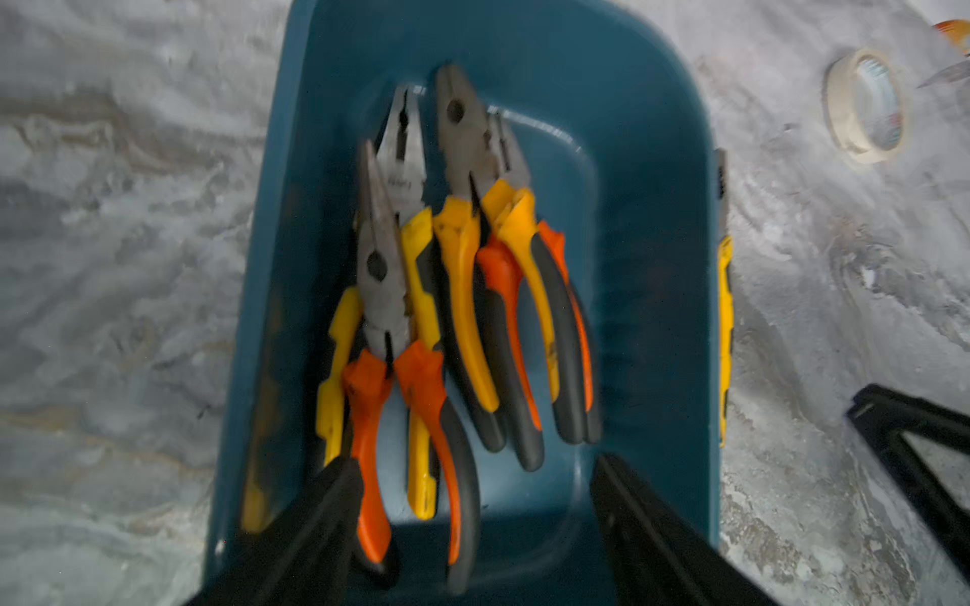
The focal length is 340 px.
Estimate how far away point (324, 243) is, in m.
0.140
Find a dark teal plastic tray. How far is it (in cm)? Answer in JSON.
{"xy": [564, 61], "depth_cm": 15.5}
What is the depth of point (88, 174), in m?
0.124
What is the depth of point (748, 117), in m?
0.259
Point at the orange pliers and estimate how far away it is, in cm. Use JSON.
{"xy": [486, 169], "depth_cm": 15.2}
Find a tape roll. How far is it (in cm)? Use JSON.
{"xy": [864, 99], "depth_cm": 31.7}
